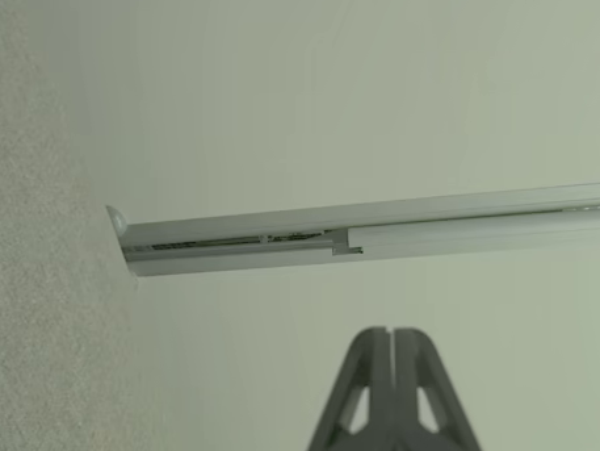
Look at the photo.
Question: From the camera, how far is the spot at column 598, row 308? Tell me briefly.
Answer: Around 75.5 cm.

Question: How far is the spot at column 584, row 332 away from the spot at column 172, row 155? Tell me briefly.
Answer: About 53.8 cm, straight-line.

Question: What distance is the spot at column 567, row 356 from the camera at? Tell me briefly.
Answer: Maybe 78.5 cm.

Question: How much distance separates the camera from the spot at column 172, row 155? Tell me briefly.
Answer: 73.6 cm or so.

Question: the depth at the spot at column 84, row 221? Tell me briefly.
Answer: 38.2 cm, roughly.

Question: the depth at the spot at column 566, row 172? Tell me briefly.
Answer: The camera is 70.2 cm from the spot at column 566, row 172.

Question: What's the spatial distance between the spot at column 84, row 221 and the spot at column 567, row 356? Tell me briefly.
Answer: Straight line: 63.9 cm.

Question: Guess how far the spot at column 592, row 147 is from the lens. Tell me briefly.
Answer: 68.8 cm or so.

